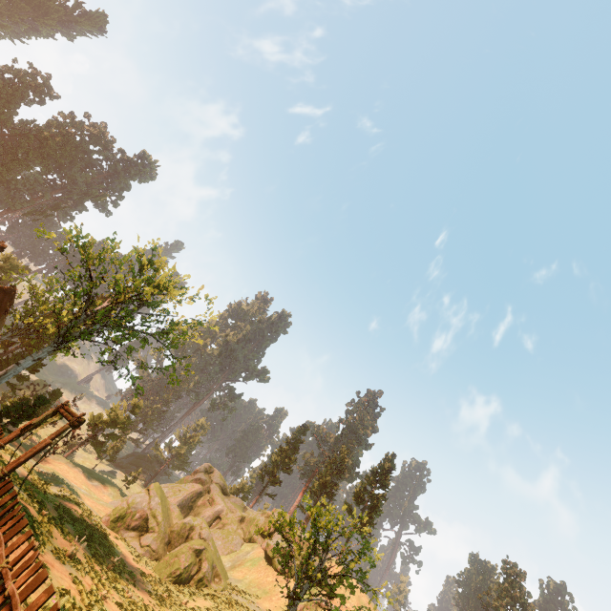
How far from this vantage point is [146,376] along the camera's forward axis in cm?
7725

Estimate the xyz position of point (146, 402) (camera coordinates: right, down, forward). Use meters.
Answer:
(-36.06, 21.99, 69.31)

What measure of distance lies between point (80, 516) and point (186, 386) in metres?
53.2

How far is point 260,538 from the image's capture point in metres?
37.2

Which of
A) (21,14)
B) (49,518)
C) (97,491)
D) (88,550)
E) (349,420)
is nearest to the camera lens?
(49,518)

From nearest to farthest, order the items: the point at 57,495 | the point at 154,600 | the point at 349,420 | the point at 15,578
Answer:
the point at 15,578 < the point at 154,600 < the point at 57,495 < the point at 349,420

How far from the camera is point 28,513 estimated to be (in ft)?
44.4

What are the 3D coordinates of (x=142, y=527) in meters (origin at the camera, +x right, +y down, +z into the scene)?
(-15.78, 21.51, 29.61)

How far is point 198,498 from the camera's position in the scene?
42.4 metres

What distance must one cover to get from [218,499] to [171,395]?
38.6m

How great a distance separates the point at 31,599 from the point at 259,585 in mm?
28764

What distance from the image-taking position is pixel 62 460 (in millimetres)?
40531

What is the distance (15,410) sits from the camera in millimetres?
19031

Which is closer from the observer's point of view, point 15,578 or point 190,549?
point 15,578

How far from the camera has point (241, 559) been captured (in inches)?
1345

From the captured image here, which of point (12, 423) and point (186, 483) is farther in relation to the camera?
point (186, 483)

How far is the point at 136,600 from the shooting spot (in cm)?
1683

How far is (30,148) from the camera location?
60812mm

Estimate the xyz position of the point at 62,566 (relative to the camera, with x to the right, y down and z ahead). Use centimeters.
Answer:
(-988, 1062, 1242)

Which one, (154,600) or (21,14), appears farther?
(21,14)

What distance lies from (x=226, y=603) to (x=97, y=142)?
84.0 m

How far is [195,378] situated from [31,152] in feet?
189

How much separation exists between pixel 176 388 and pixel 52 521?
62.7 metres
